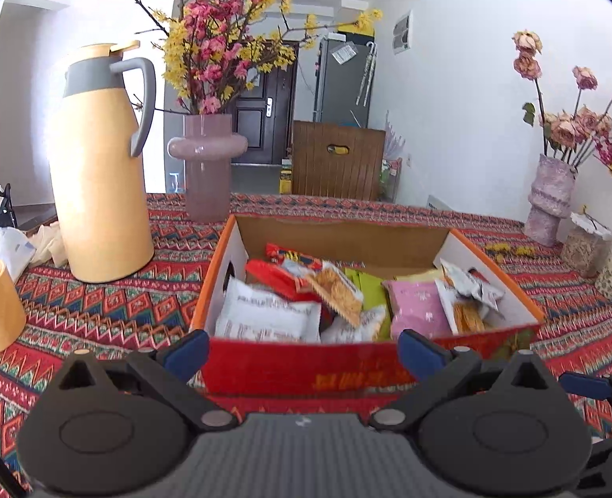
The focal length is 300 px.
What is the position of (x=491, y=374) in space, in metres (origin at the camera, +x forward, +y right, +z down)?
(0.076, 0.061, 0.040)

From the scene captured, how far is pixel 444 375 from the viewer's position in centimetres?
7.5

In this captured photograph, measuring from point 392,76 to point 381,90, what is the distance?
30.1 cm

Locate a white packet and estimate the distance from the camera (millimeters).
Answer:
[265, 320], 219 millimeters

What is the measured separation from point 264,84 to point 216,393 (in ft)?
15.974

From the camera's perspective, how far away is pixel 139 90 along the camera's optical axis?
6.962 ft

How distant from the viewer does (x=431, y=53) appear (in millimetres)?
1448

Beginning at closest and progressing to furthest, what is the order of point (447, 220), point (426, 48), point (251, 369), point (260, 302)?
point (251, 369) < point (260, 302) < point (447, 220) < point (426, 48)

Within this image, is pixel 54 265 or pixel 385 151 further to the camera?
pixel 385 151

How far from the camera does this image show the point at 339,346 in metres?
0.190

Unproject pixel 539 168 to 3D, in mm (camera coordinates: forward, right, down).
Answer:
(595, 632, -223)

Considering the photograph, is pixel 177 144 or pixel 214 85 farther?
pixel 177 144

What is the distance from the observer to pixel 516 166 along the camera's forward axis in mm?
880

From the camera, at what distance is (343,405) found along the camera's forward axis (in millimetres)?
215

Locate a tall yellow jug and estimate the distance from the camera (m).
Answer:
[99,173], 0.279 m

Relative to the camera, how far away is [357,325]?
0.235 meters

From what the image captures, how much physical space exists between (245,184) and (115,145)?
11.042 feet

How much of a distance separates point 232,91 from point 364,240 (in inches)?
13.76

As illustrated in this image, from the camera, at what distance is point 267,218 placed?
38.7 cm
